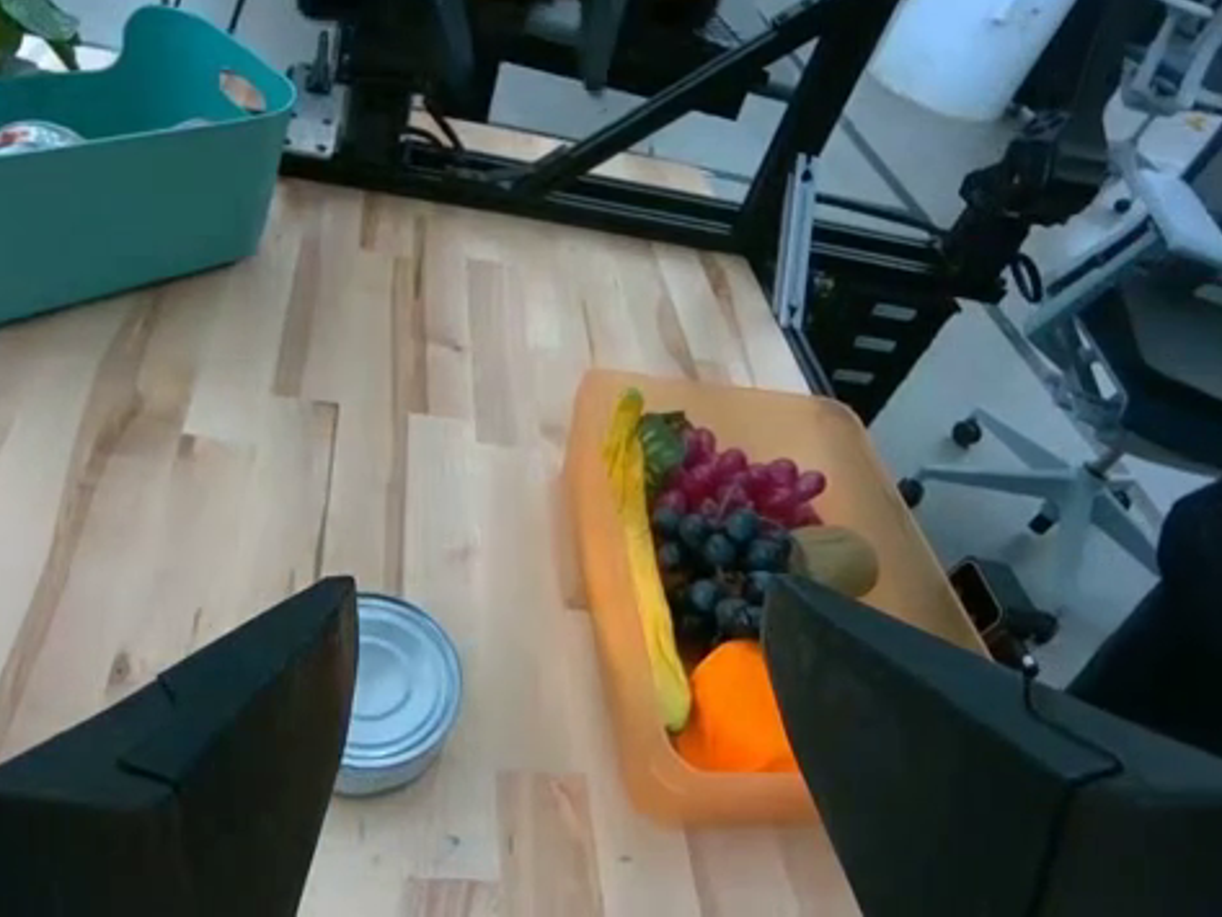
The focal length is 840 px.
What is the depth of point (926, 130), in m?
3.93
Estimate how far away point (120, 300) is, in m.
0.55
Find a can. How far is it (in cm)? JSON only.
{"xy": [406, 701], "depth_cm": 36.0}
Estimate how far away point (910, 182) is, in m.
3.43
